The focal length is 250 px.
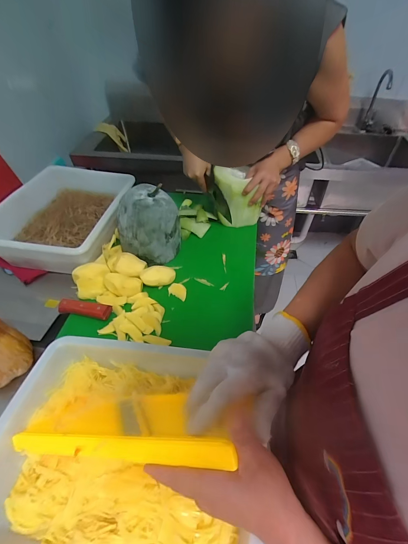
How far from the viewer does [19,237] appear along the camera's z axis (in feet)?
2.464

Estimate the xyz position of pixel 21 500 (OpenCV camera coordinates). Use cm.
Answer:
(-23.8, 30.5, 34.1)

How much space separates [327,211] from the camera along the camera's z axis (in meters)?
1.360

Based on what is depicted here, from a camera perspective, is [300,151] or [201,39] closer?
[201,39]

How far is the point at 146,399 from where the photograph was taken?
0.358 metres

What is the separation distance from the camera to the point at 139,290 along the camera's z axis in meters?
0.606

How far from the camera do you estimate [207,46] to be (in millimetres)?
383

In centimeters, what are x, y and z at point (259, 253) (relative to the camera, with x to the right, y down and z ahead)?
(25.4, -7.2, 107.8)

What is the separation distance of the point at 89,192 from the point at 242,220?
50.8cm

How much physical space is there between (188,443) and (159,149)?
177.1 cm

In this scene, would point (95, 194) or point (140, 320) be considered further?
point (95, 194)

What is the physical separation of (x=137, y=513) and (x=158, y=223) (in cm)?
52.9

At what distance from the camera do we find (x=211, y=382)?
0.838 feet

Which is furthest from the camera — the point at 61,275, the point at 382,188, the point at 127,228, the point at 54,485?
the point at 382,188

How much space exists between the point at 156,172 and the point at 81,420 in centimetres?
118.5

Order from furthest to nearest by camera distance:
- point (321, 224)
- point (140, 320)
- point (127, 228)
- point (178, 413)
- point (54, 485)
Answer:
point (321, 224) → point (127, 228) → point (140, 320) → point (54, 485) → point (178, 413)

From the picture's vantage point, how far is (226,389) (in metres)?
0.243

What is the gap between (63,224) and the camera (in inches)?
30.53

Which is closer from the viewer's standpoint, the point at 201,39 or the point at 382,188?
the point at 201,39

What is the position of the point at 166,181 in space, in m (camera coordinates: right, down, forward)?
(-0.175, -0.458, 1.372)

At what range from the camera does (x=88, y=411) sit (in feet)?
1.226

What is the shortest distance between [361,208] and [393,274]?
55.15 inches

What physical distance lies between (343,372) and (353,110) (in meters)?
1.827
